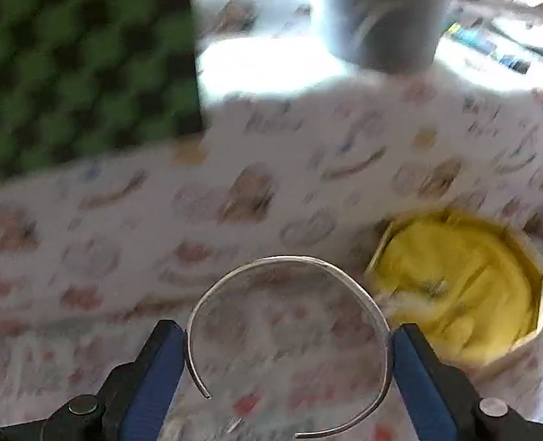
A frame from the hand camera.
The gold box seen at [537, 304] sits 0.204 m from the camera.
The range from the camera to the spot at pixel [156, 199] is 0.195 m.
Measured from the camera, the spot at pixel [361, 311] is 0.254 m away.
Between the spot at pixel [156, 199] and the gold box seen at [537, 304], the distance is 0.238 m.
The 3D distance between the spot at pixel [379, 433] and the spot at pixel [361, 311] comes to 0.086 m.
The camera sees the spot at pixel [442, 408] at a depth of 0.075 m.
